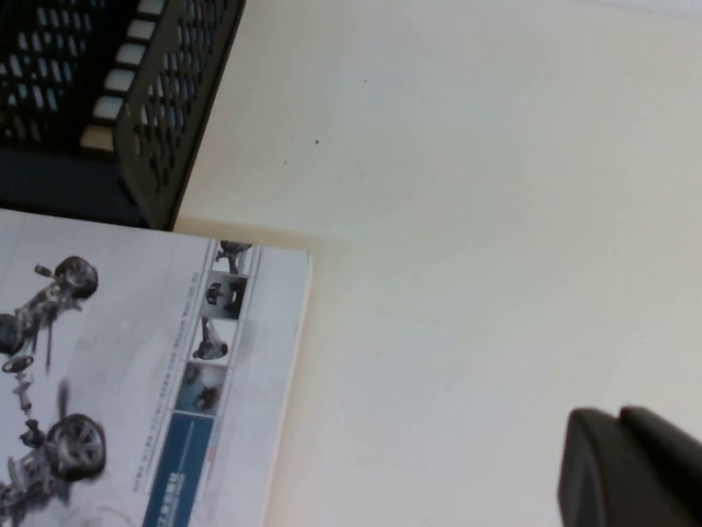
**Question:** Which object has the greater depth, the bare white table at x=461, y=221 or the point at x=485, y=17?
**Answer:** point at x=485, y=17

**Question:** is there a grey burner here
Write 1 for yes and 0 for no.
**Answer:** 0

